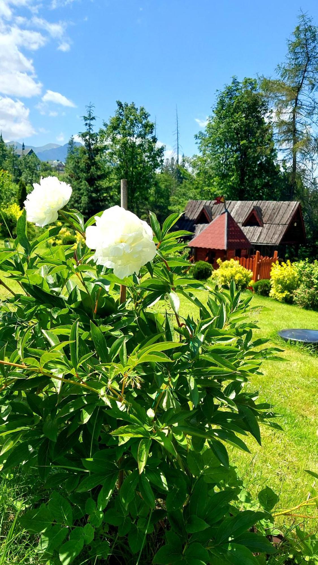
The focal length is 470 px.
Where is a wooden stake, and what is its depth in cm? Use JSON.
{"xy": [124, 205], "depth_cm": 108.4}
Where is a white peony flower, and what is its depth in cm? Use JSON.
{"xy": [121, 241], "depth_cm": 99.6}
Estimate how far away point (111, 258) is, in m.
1.00
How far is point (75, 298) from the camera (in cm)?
107.1
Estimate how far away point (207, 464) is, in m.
1.06
